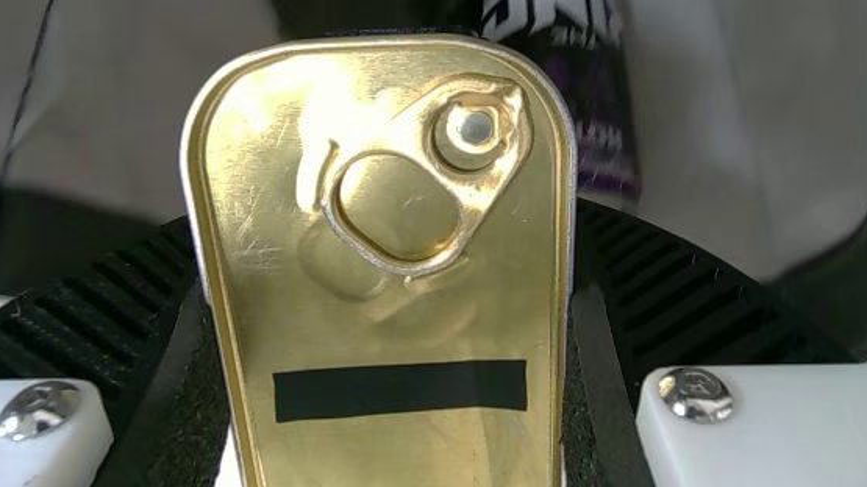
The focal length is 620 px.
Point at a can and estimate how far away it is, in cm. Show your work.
Pixel: (378, 183)
Edge pixels: (206, 291), (569, 291)
Span in the image = 569 - 206 = 363 px
True span ≈ 5.2 cm
Distance from the camera = focal length · true span / span in the image = 620 · 5.2 / 363 = 8.9 cm
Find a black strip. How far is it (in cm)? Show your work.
Pixel: (489, 384)
Edge pixels: (276, 396), (525, 383)
Span in the image = √((525 - 276)² + (396 - 383)²) = 249 px
True span ≈ 3.7 cm
Distance from the camera = focal length · true span / span in the image = 620 · 3.7 / 249 = 9.2 cm
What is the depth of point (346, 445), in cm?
9.3
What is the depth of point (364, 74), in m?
0.082
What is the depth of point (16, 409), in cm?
6.3
